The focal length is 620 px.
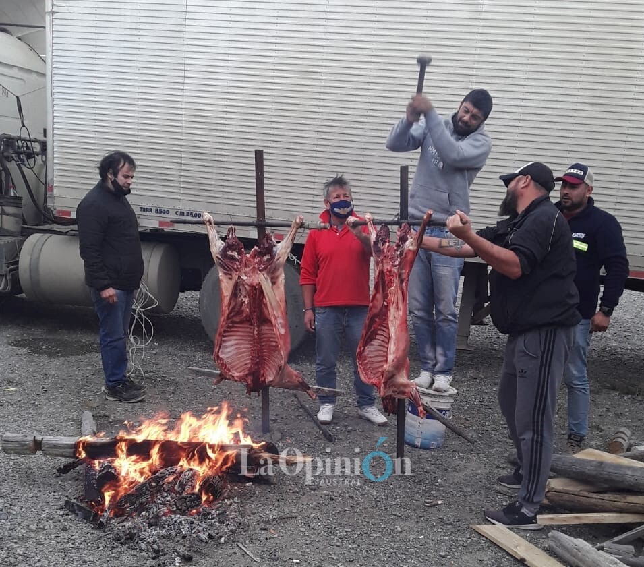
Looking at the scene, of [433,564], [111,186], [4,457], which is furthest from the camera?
[111,186]

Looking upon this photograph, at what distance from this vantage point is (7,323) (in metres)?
8.25

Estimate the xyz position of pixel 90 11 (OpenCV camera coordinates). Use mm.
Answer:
(-2569, -3019, 6922)

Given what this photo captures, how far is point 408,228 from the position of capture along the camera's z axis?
394 centimetres

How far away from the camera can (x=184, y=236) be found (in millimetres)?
7625

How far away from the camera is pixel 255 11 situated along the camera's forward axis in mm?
6586

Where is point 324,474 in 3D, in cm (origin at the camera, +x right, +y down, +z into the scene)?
(1, 131, 427)

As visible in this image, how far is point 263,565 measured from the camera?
3240mm

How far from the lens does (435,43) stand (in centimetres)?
634

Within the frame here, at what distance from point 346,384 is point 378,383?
8.16ft

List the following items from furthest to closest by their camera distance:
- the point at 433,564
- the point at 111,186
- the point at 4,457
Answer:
1. the point at 111,186
2. the point at 4,457
3. the point at 433,564

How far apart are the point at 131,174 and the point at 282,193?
6.36 ft

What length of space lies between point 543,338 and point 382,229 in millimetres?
1182

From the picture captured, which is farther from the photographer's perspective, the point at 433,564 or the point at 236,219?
the point at 236,219

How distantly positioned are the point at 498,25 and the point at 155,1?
3.63m

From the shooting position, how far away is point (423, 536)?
11.9 ft

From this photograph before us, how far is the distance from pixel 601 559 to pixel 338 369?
4.13 m

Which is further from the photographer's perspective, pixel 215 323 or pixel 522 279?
pixel 215 323

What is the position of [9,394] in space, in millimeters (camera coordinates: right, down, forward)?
(-2848, 1009, 5684)

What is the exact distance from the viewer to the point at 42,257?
7570 mm

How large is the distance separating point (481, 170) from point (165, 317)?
493 cm

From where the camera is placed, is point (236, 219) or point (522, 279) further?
point (236, 219)

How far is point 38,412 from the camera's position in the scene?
17.3 ft
